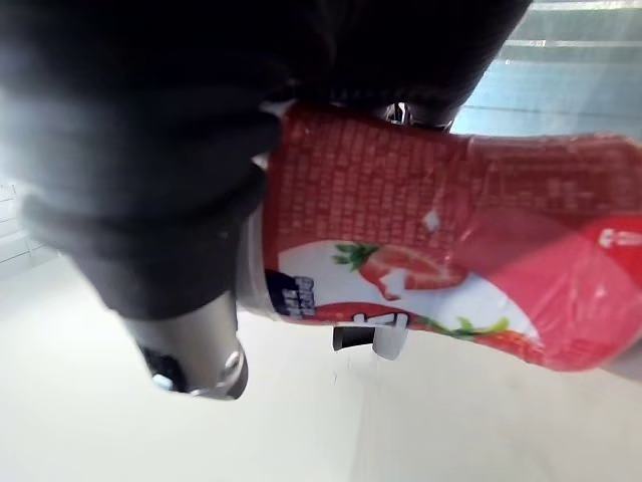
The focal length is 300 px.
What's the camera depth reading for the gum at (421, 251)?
~2.9 in
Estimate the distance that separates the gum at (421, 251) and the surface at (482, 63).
~1.9 in
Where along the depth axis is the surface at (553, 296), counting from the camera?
~2.7 in
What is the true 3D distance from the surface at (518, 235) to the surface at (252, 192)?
~2.4 in
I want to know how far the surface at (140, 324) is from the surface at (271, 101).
~2.3 in
